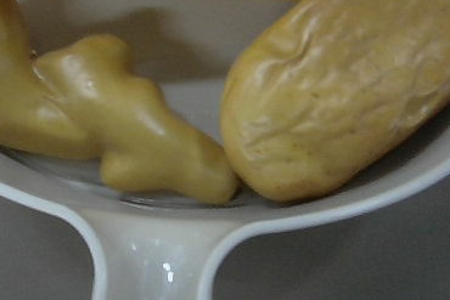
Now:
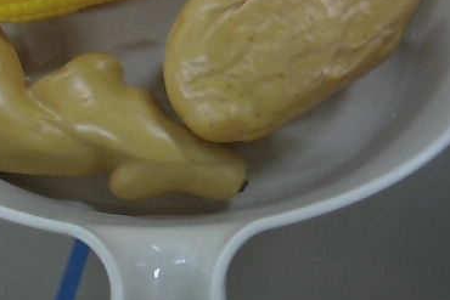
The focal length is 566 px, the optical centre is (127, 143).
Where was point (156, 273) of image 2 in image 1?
moved
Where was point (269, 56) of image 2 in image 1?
moved
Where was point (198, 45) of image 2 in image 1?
moved
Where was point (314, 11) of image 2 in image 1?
moved
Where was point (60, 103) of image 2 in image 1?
moved
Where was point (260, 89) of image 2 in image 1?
moved
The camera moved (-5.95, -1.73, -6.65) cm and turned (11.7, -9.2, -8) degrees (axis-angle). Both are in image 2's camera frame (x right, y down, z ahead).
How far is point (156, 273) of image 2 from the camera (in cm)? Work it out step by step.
Match in image 1: it moved, so can't triangulate
Depth ≈ 14.8 cm
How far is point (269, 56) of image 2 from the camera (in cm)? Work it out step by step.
Match in image 1: it moved, so can't triangulate
Depth ≈ 16.5 cm
